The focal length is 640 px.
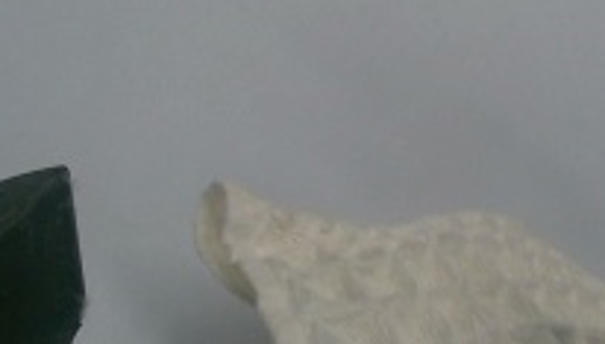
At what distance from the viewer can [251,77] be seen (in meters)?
0.222

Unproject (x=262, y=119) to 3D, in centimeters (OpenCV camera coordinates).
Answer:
(-1.3, -1.8, 21.2)

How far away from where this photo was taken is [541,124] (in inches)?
8.20

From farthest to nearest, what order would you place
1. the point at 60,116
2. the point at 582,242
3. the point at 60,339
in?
the point at 60,116
the point at 582,242
the point at 60,339

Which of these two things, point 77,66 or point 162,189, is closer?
point 162,189

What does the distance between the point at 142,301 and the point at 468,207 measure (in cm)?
9.8

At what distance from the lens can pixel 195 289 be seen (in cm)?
18.1

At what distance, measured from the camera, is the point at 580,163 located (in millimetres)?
200

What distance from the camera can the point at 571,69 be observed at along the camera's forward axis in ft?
0.725

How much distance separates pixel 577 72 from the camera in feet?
0.723

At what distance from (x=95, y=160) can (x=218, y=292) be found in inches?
2.42

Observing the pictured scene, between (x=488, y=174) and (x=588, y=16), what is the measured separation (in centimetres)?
8.6

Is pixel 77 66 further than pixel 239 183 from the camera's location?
Yes

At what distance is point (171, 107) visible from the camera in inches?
8.50

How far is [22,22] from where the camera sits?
24.0 centimetres

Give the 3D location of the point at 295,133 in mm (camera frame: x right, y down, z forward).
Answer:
(-2, -13, 209)

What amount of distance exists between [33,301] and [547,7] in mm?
219

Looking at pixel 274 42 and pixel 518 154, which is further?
pixel 274 42

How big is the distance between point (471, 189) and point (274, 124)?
0.218 feet

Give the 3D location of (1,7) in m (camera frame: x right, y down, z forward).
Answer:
(-0.114, -0.063, 0.245)

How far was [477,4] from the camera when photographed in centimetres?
23.9

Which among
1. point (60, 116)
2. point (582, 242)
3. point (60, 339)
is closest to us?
point (60, 339)
